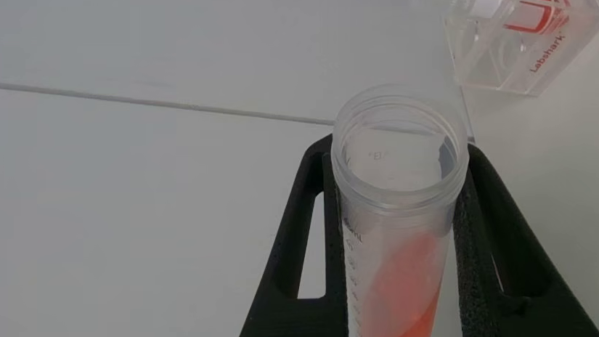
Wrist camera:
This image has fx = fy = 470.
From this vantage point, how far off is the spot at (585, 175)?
31.1 centimetres
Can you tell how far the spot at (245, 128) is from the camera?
39.4 centimetres
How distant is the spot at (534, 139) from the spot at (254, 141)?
22.9 centimetres
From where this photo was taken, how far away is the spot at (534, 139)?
36.0 centimetres
